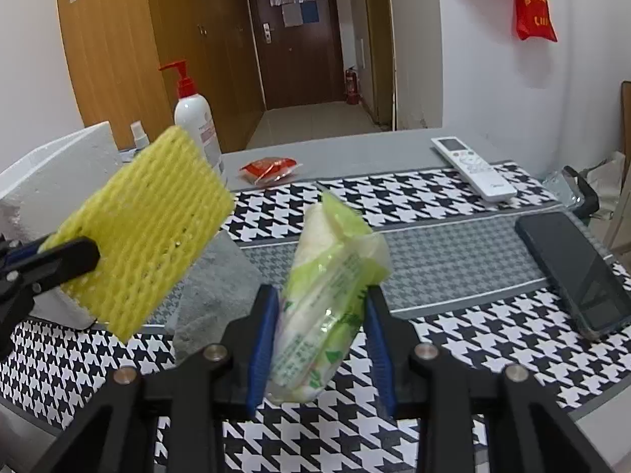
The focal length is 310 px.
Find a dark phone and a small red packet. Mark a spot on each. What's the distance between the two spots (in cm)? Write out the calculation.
Dark phone: pixel (570, 251), depth ≈ 23.0 cm
Small red packet: pixel (264, 172), depth ≈ 42.4 cm
Difference across the image ≈ 33.8 cm
Depth difference = 42.4 - 23.0 = 19.4 cm
Total distance = sqrt(difference across the image^2 + depth difference^2) = sqrt(33.8^2 + 19.4^2) = 39.0 cm
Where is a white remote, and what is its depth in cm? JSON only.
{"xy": [489, 183], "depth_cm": 33.8}
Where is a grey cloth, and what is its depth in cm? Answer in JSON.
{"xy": [219, 288], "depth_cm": 24.8}
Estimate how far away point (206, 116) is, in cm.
39.3
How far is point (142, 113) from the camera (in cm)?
131.4
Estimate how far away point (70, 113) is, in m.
1.176
